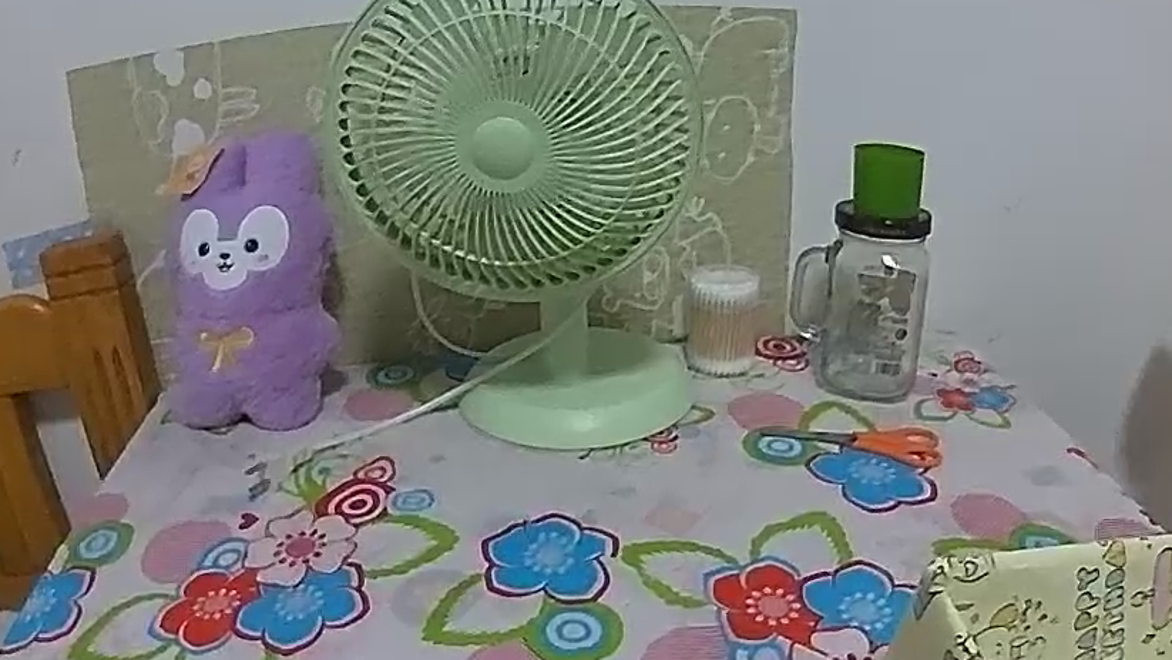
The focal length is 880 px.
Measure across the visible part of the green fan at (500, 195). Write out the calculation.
True span ≈ 20.4 cm
Opposite edges: (342, 191), (682, 200)
Span in pixels = sqrt((682 - 342)^2 + (200 - 191)^2) = 340 px
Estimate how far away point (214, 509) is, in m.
0.543
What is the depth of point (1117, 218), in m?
0.733
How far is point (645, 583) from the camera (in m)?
0.461
